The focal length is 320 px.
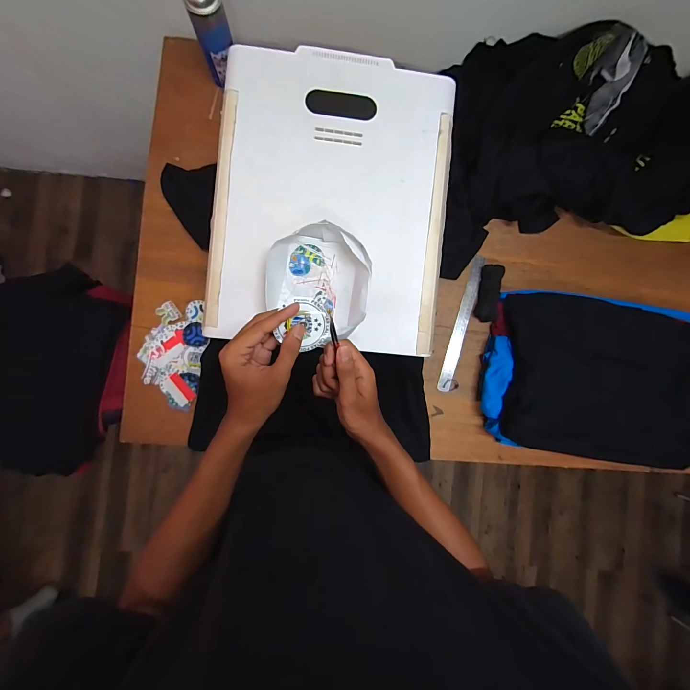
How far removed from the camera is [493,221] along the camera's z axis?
74.7 cm

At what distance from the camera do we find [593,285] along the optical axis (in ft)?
2.548

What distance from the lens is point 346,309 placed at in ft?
1.789

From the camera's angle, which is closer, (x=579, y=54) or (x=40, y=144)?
(x=579, y=54)

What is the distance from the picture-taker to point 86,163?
1400 mm

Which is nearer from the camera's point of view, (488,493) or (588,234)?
(588,234)

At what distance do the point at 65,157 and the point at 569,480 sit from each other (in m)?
2.750

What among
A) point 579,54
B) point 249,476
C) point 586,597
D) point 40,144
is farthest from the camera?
point 586,597

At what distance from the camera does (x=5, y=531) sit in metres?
1.367

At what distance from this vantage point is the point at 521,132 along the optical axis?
639 mm

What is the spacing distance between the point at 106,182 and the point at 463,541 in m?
1.895

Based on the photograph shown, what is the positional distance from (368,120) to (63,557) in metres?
1.993

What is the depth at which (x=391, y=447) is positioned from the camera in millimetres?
400

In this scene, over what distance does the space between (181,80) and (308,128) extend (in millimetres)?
387

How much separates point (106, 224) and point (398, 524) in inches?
69.71

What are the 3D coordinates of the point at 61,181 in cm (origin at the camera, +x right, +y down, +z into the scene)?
(-127.8, -73.8, 143.8)

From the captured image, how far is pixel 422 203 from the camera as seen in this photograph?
0.561 metres

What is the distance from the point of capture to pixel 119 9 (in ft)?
4.002

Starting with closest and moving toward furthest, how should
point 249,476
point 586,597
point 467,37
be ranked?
1. point 249,476
2. point 467,37
3. point 586,597

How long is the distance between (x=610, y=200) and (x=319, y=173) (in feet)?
1.973

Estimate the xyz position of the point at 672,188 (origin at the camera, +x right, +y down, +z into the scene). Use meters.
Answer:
(0.711, -0.340, 0.692)

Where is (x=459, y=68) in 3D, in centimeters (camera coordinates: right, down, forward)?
(26.2, -63.4, 73.2)

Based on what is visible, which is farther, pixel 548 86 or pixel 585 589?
pixel 585 589
